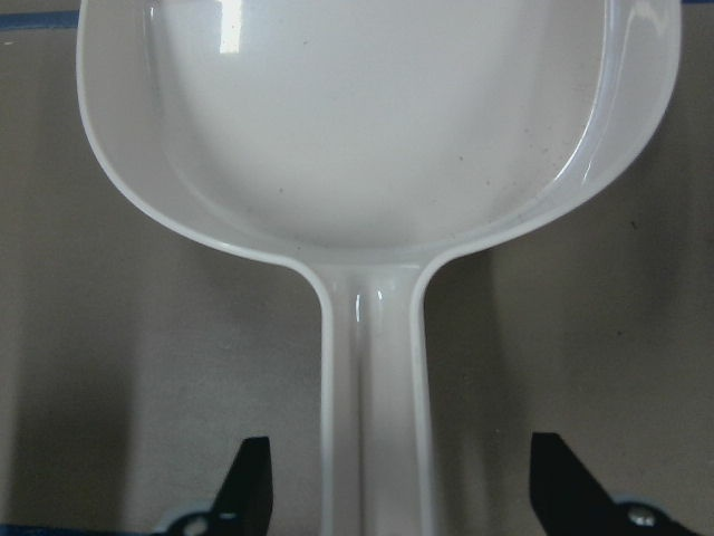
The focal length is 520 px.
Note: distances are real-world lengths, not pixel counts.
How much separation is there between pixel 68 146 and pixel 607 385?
0.261m

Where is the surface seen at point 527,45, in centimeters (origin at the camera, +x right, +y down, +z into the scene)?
(7.3, -9.7, 22.5)

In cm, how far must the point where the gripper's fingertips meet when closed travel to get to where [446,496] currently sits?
6.1

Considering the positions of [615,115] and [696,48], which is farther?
[696,48]

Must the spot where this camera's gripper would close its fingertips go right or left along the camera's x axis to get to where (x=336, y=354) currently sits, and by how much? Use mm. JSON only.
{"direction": "left", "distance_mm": 19}

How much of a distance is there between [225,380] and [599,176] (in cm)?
16.5

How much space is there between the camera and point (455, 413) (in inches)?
8.28

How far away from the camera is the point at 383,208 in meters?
0.223

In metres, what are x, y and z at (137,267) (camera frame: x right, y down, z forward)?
(-0.099, 0.000, 0.233)

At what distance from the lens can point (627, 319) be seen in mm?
209

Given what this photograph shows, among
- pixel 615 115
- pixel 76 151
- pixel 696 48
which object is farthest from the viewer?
pixel 76 151

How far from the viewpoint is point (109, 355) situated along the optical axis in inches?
8.98

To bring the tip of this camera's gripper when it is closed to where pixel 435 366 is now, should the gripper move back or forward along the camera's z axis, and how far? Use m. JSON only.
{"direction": "forward", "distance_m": 0.054}

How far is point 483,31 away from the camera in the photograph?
8.99 inches

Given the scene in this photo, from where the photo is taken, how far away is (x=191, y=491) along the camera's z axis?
0.216 metres

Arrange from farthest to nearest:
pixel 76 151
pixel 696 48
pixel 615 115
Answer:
1. pixel 76 151
2. pixel 696 48
3. pixel 615 115

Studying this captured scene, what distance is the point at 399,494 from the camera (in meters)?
0.150

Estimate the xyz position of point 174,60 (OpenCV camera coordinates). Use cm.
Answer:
(-8.5, -9.6, 23.9)

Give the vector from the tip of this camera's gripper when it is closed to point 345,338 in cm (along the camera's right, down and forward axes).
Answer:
(-1.6, -3.6, -0.4)

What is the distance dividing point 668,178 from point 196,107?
20.6cm

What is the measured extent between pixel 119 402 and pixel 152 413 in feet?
0.051

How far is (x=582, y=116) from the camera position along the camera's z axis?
0.710 feet

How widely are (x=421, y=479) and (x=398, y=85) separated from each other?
162mm

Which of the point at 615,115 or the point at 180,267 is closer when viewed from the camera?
the point at 615,115

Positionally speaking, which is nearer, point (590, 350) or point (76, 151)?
point (590, 350)

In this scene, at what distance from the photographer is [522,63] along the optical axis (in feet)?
0.737

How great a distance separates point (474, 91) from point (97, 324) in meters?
0.195
